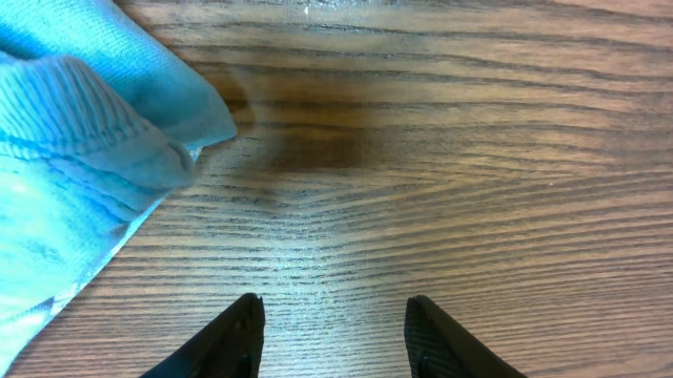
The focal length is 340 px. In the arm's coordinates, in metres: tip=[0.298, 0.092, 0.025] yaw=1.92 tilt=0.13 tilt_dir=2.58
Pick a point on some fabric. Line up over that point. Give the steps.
Fabric: pixel (113, 114)
Going straight down, the gripper lands at: (324, 251)
Offset right in the picture: about -0.049 m
Offset up in the picture: about 0.054 m
Picture right, in the arm's axes = (cos(yaw), sin(yaw)) = (cos(1.92), sin(1.92)) = (-0.342, 0.940)
Picture up, in the arm's axes = (-sin(yaw), cos(yaw)) = (-0.940, -0.342)
Move = offset right * picture right + offset up * picture up = -0.049 * (-0.342, 0.940) + 0.054 * (-0.940, -0.342) = (-0.034, -0.065) m
Goal = tip + move = (0.298, 0.092) + (-0.034, -0.065) = (0.264, 0.027) m
Distance to move = sqrt((-0.034)^2 + (-0.065)^2) = 0.073 m
Lined up to begin with (within 0.02 m)? 0.073 >= 0.02, so no
